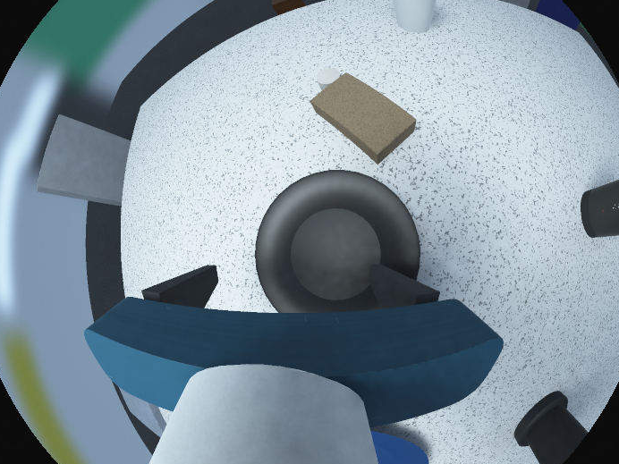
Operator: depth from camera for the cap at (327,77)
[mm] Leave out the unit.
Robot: 185
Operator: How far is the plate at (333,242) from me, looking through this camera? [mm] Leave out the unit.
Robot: 186
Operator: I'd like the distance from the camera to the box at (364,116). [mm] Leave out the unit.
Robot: 164
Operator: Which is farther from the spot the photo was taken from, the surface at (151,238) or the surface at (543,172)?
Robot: surface at (151,238)
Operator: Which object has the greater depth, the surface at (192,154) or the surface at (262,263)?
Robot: surface at (192,154)
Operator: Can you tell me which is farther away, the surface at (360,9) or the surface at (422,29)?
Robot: surface at (360,9)
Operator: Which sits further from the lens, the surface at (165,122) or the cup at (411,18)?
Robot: surface at (165,122)
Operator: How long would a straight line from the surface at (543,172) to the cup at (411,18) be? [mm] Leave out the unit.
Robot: 241
